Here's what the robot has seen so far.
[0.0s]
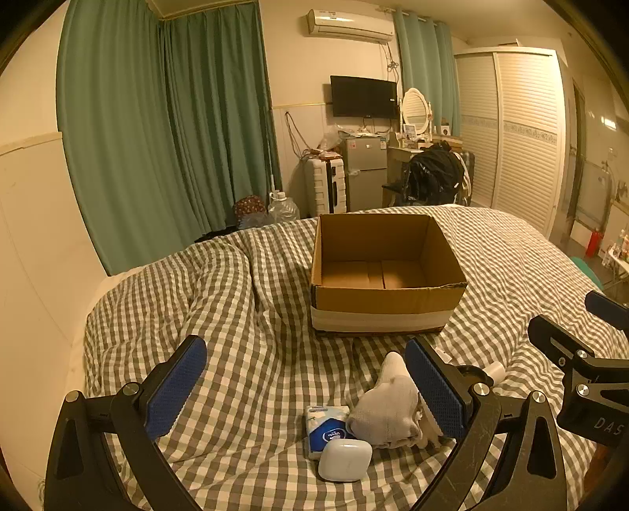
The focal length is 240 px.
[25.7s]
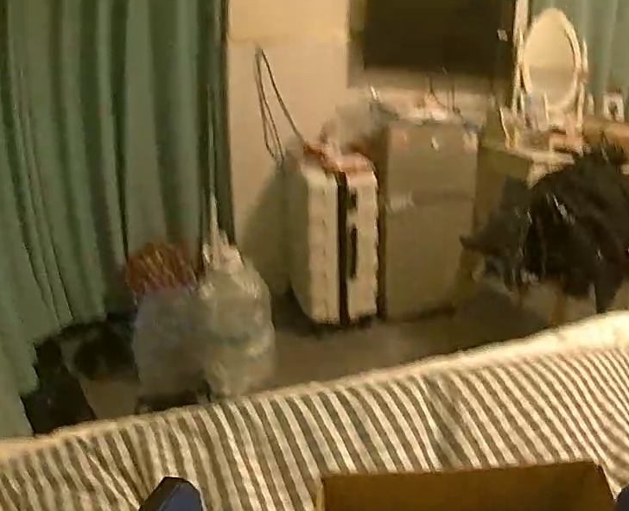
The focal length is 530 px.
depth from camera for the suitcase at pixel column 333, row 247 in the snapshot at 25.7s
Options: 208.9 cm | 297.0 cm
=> 208.9 cm
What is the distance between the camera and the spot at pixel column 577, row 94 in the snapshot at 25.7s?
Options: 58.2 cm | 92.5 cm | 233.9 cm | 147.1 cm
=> 233.9 cm
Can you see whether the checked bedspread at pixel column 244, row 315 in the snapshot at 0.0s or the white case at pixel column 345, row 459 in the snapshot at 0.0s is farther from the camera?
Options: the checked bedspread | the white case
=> the checked bedspread
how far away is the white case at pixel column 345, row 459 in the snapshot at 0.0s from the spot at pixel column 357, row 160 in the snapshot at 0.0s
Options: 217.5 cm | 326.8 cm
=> 217.5 cm
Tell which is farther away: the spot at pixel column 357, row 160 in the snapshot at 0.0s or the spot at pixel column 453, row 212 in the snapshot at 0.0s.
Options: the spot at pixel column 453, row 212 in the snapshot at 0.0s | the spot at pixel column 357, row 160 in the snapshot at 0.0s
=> the spot at pixel column 357, row 160 in the snapshot at 0.0s
